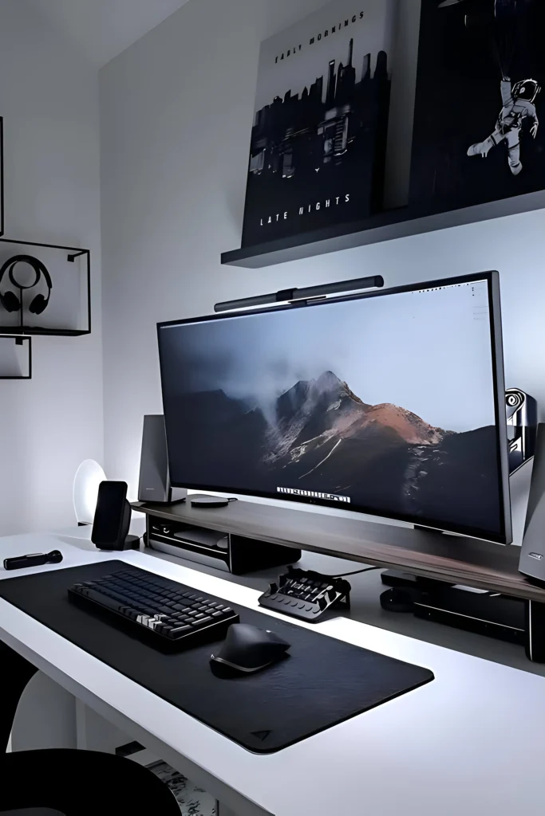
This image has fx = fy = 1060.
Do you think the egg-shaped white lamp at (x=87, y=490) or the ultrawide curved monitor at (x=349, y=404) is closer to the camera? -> ultrawide curved monitor
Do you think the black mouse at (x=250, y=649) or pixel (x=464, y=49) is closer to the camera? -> black mouse at (x=250, y=649)
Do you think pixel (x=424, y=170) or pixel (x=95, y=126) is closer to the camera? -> pixel (x=424, y=170)
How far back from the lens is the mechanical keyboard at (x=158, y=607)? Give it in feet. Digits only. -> 5.3
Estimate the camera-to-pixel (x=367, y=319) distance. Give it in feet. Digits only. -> 5.7
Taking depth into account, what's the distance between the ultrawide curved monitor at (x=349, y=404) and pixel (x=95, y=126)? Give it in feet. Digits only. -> 5.2
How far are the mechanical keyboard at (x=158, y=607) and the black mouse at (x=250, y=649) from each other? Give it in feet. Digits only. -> 0.8
